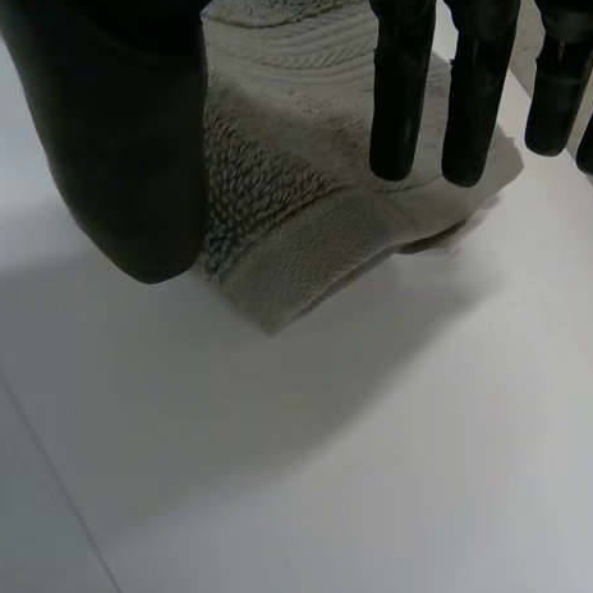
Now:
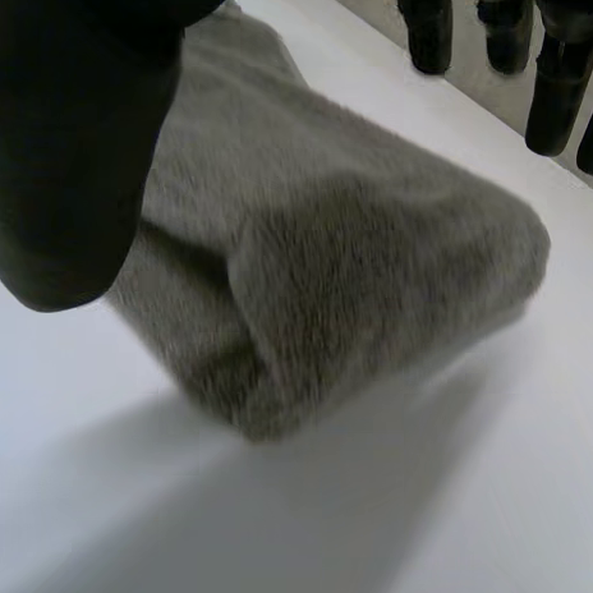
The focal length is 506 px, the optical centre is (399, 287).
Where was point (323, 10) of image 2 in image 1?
out of view
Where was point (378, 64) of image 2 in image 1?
out of view
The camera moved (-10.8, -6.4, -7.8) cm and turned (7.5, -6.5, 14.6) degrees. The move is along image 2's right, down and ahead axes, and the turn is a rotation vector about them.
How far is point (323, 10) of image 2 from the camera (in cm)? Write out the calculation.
In image 1: out of view, so can't triangulate
Depth by eye ~ 69.2 cm
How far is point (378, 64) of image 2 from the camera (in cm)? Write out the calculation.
In image 1: out of view, so can't triangulate
Depth by eye ~ 62.6 cm
